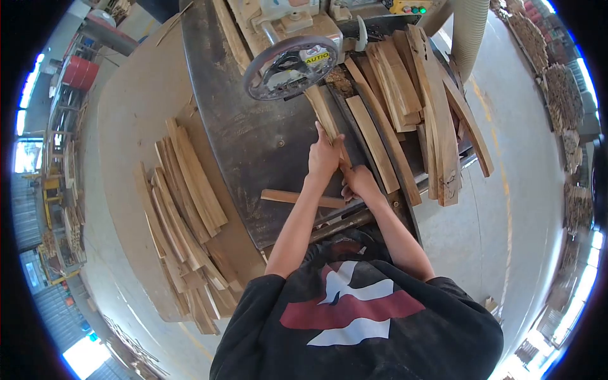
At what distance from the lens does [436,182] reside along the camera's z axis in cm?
40.7

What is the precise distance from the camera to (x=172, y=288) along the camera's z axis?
1.839 feet

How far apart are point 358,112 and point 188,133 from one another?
1.779 feet

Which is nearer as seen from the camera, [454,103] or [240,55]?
[240,55]

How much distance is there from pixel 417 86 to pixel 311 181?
38.0 cm

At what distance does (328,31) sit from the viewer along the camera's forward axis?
13.94 inches

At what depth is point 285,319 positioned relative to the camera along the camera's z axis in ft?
0.806

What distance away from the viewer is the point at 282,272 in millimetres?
383

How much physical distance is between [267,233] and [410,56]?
0.661m

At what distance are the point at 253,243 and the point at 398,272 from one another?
1.401 ft

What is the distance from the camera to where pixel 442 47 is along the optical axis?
4.119ft

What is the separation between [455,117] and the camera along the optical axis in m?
0.511

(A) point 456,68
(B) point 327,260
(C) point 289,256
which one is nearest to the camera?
(C) point 289,256

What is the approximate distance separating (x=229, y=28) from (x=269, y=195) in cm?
52.3

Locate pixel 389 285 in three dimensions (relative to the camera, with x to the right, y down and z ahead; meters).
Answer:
(0.138, 0.173, 0.284)

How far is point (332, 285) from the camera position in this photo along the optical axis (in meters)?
0.327

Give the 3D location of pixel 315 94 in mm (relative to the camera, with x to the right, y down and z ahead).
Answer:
(17, -252, 501)

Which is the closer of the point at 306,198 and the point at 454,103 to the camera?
the point at 306,198

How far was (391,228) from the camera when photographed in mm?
410

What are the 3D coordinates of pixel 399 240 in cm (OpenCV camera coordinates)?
(20.5, 12.6, 39.6)

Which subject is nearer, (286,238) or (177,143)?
(286,238)

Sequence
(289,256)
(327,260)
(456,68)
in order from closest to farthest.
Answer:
1. (289,256)
2. (327,260)
3. (456,68)

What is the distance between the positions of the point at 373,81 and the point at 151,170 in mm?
821
